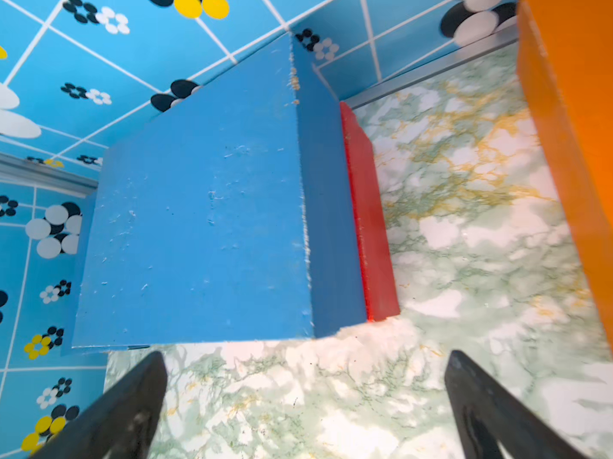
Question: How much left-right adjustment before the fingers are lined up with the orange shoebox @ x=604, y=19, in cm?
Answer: 25.7 to the right

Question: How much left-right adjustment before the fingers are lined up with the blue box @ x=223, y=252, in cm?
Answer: 6.4 to the left

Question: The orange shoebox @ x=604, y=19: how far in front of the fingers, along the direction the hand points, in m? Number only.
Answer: 0.222

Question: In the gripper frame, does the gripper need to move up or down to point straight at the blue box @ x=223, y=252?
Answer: down

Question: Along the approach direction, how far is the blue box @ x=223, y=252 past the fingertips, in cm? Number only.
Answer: 13.6

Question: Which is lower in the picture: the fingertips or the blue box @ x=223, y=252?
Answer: the fingertips

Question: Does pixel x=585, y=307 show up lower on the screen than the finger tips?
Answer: no

